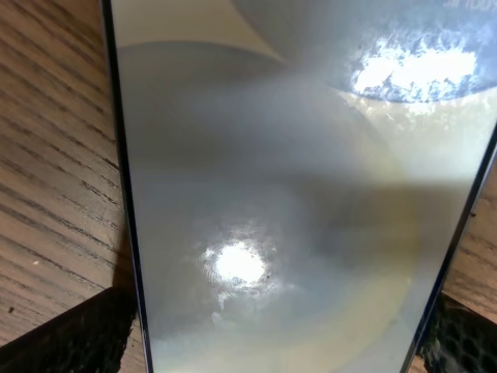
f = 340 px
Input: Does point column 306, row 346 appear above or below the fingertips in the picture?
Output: below
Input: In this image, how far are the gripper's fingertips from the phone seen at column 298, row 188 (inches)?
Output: 1.5
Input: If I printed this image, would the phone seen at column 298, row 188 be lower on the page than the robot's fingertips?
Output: no
